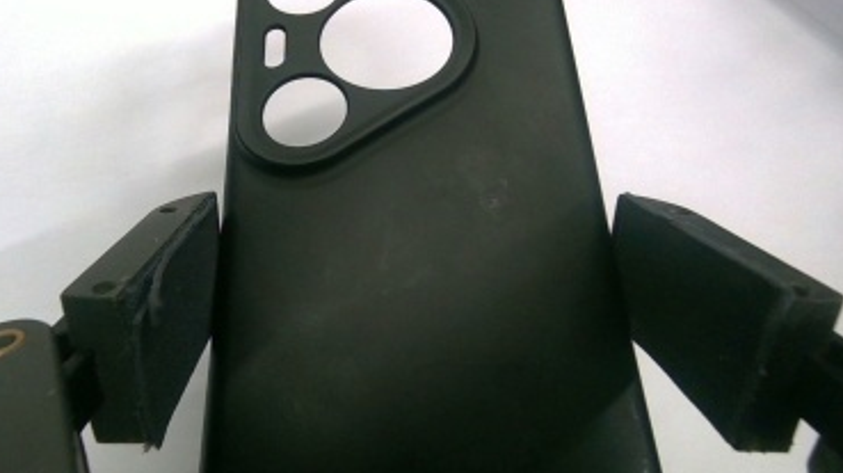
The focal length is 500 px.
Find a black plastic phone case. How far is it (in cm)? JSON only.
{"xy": [426, 364], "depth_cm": 8.1}
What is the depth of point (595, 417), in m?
0.077
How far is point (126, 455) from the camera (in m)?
0.109
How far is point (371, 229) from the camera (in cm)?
8.9
